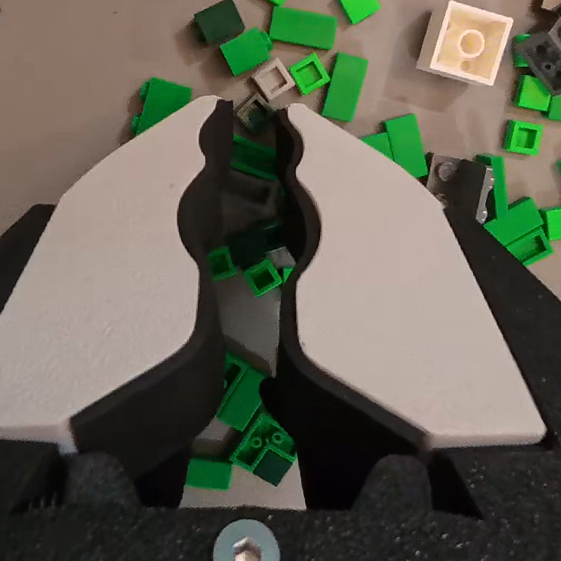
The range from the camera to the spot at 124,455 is 7 cm.
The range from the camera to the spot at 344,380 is 7 cm.
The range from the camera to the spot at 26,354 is 7 cm.
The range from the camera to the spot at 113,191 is 9 cm.
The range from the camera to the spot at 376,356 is 8 cm.
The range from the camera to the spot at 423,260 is 9 cm.
